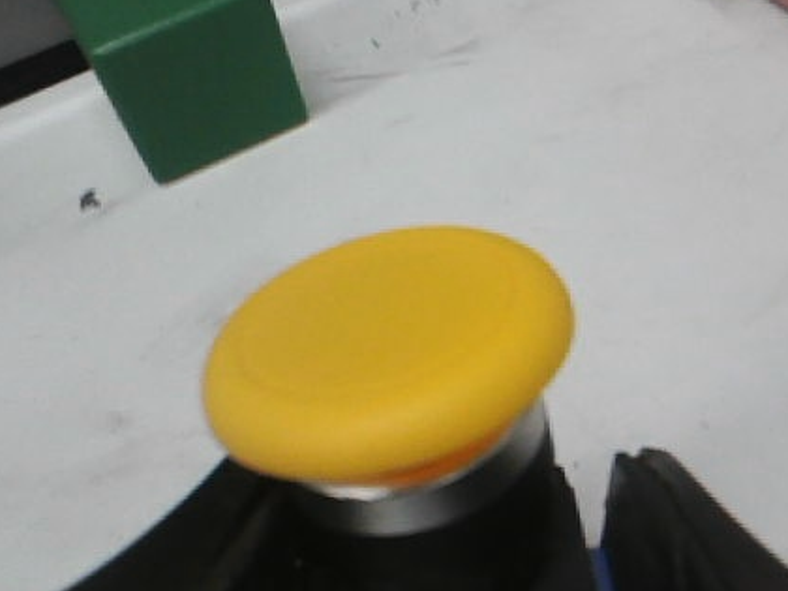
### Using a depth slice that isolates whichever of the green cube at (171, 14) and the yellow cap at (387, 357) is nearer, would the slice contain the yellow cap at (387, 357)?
Yes.

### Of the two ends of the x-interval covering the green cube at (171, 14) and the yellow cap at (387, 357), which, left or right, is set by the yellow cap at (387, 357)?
Right.

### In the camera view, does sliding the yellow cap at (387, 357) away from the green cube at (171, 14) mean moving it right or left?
Right.

